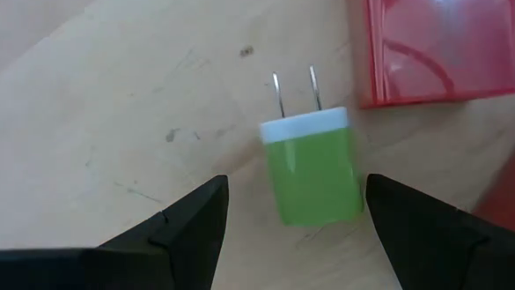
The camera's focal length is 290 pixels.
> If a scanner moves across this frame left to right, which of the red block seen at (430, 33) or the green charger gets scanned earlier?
the green charger
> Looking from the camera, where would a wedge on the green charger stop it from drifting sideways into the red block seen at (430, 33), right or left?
right
